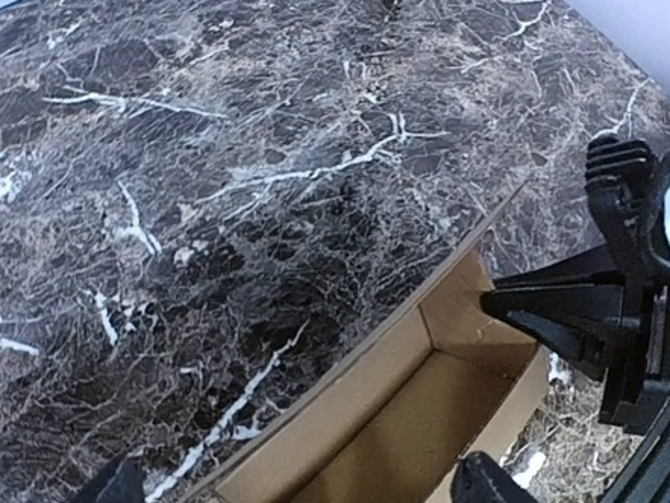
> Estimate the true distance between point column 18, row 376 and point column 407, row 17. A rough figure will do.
~50 centimetres
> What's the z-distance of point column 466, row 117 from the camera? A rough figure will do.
47 centimetres or so.
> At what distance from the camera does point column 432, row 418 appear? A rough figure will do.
I'd say 30 centimetres.
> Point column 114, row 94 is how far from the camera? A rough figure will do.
Approximately 41 centimetres.
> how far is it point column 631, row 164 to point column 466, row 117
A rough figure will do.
Straight line: 33 centimetres.
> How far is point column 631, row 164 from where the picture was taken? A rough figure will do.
I'd say 16 centimetres.
